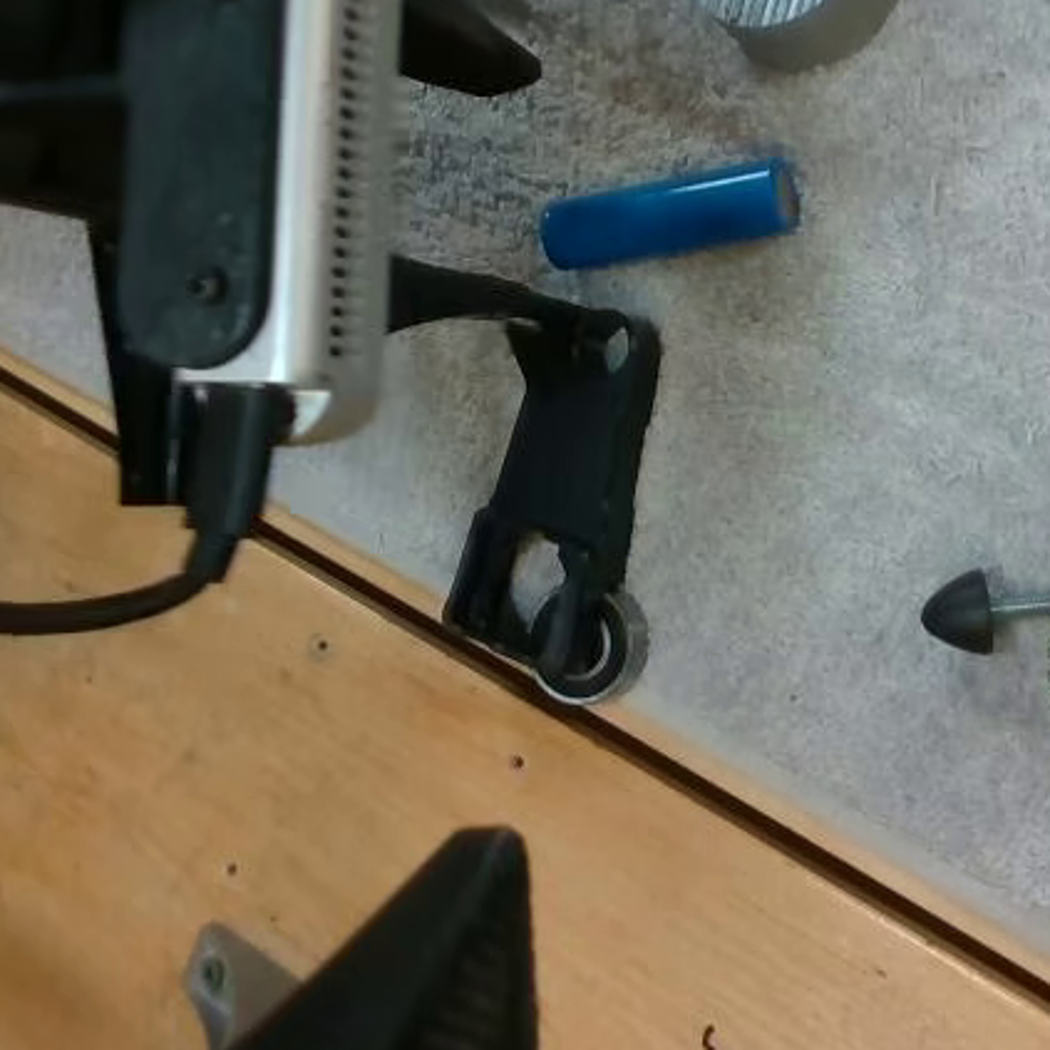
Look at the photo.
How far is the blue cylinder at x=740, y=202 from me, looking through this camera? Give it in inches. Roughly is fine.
14
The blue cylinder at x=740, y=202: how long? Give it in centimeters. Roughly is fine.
7
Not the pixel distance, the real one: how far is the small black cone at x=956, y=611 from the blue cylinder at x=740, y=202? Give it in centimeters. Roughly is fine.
11
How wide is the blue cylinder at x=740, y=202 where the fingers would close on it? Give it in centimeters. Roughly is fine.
2
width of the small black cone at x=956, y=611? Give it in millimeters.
17
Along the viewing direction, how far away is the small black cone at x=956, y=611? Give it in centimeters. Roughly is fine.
34
